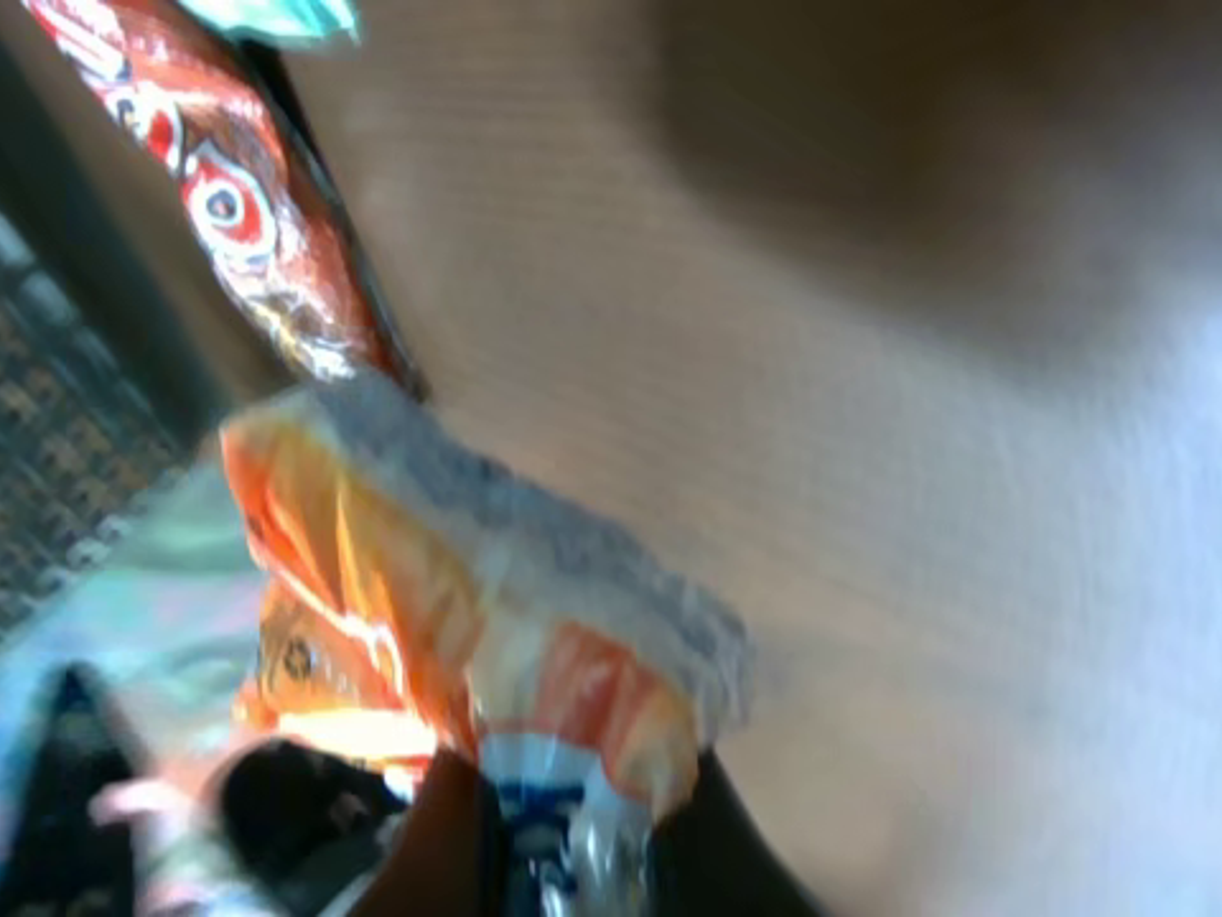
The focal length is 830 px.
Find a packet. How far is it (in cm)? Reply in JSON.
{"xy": [563, 658], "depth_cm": 7.2}
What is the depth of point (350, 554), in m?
0.085
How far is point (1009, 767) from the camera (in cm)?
15.7
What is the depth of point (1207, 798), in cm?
12.4
